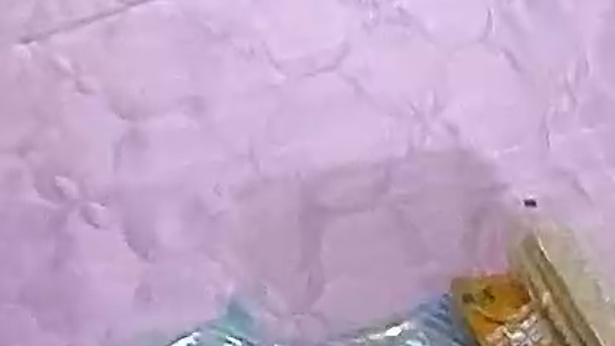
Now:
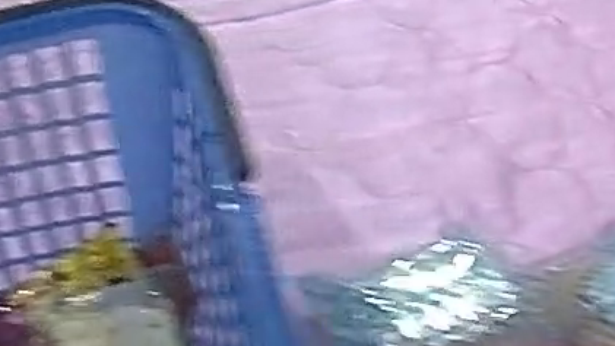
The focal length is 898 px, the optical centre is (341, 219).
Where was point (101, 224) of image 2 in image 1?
out of view
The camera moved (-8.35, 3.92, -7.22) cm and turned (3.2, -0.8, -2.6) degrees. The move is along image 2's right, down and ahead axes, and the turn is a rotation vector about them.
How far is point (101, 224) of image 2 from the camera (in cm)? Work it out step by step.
In image 1: out of view, so can't triangulate
Depth by eye ≈ 34.3 cm
